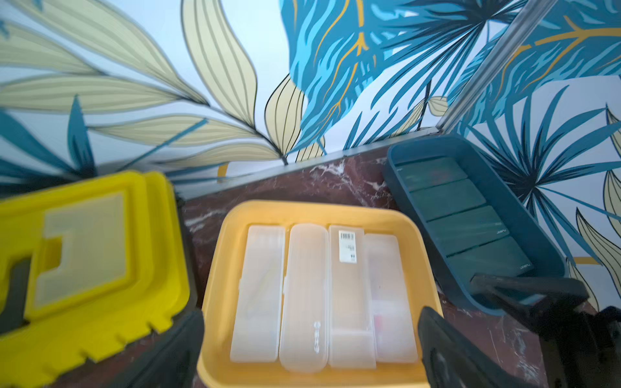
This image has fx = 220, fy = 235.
Q: How much more must the gripper move forward for its fingers to be level with the blue tray near <433, 248>?
a: 25 centimetres b: 17 centimetres c: 12 centimetres
A: a
Q: For the blue tray near <433, 248>, what's the left/right correction for the gripper?
a: right by 22 centimetres b: left by 22 centimetres
A: a
